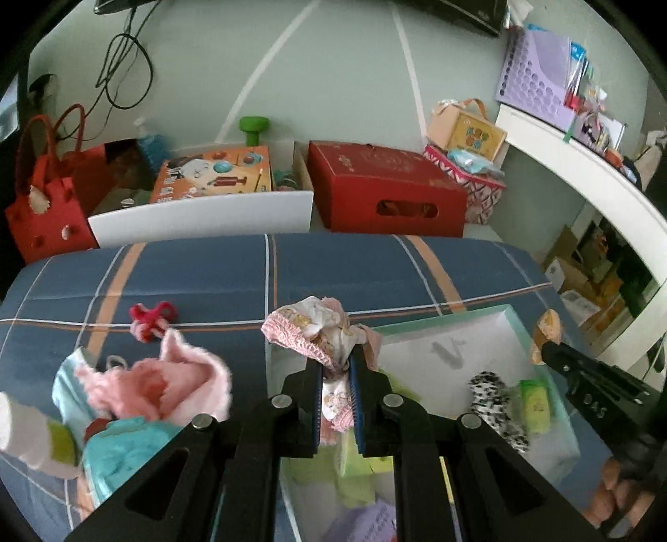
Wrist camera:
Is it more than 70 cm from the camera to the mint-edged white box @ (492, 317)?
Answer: No
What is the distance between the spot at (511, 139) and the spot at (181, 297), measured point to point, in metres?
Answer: 0.856 m
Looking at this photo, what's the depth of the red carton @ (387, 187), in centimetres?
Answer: 45.3 cm
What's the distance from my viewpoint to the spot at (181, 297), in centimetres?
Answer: 25.1 cm
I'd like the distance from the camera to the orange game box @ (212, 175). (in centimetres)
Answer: 40.2 cm
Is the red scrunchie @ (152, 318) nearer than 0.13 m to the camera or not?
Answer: No
